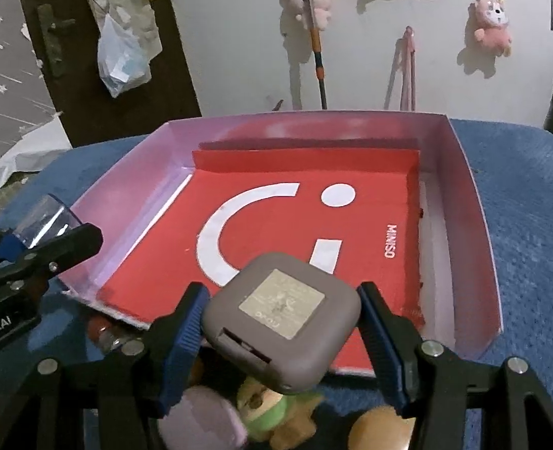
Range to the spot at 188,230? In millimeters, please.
Approx. 295 mm.
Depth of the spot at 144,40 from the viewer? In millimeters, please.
Approx. 1024 mm.
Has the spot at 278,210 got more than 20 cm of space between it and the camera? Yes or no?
Yes.
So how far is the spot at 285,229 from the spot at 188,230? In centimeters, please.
Approx. 9.6 cm.
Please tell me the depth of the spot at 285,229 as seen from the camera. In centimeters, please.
Approx. 27.2 cm.
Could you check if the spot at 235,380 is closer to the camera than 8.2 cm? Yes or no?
No.
